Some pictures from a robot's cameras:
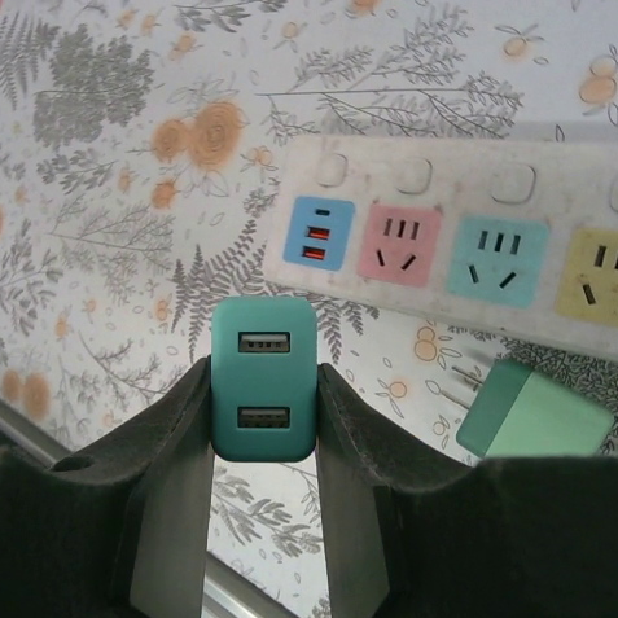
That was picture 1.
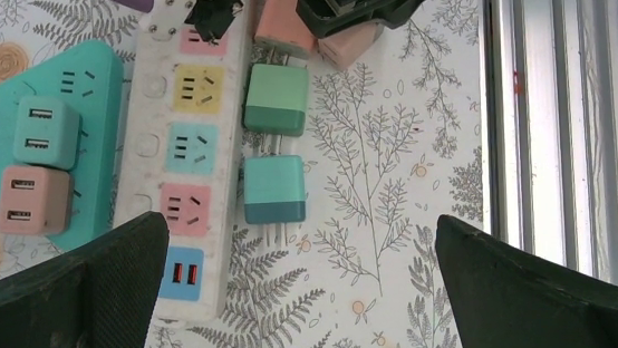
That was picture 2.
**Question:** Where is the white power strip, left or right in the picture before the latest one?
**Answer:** Right.

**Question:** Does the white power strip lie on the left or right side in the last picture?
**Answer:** Left.

